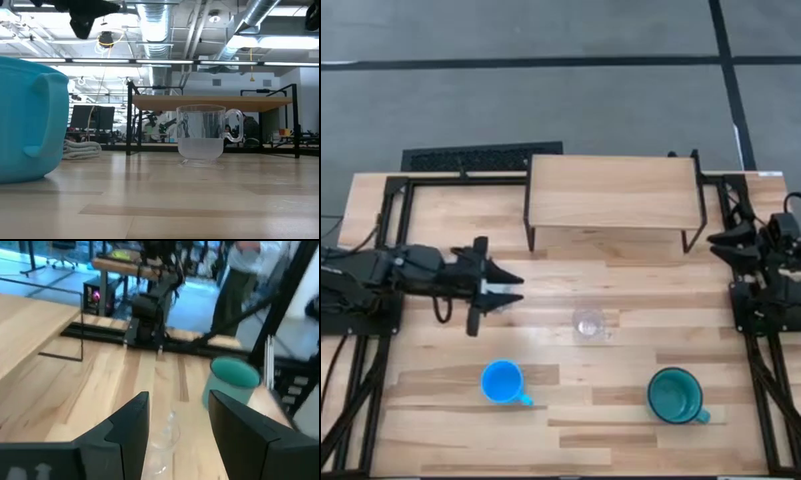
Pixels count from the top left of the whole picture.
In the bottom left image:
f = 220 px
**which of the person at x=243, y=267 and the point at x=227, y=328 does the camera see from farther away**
The person at x=243, y=267.

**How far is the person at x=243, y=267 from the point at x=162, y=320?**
155.7 cm.

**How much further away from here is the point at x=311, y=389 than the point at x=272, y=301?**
13.4 cm.

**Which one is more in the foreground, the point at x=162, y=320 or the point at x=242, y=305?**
The point at x=162, y=320.

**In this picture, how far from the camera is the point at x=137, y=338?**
66.3 cm.

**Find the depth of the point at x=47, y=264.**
434.0 cm.

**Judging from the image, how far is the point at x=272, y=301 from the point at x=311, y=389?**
35.6 cm.

